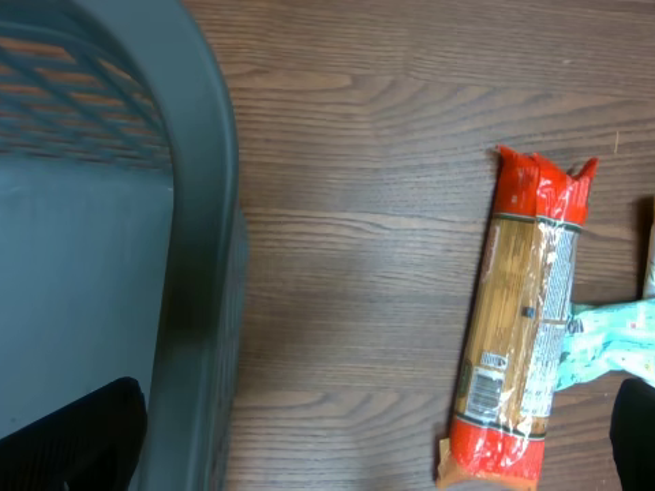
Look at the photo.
> What distance separates the spot at pixel (427, 381) from the camera? Measure in centimeters. Tell me briefly.
It's about 39.8 centimetres away.
> What distance separates the spot at pixel (519, 135) from the camera? Measure in centimeters. Tell me briefly.
It's about 39.3 centimetres away.
> What distance separates the spot at pixel (359, 37) from the camera? Measure in centimeters. Tell me briefly.
It's about 39.5 centimetres away.
> What distance separates the spot at pixel (472, 240) from the camera? Measure in centimeters. Tell me briefly.
It's about 39.5 centimetres away.
> What distance separates the spot at pixel (365, 467) from the camera? Measure in centimeters. Tell me briefly.
It's about 40.0 centimetres away.
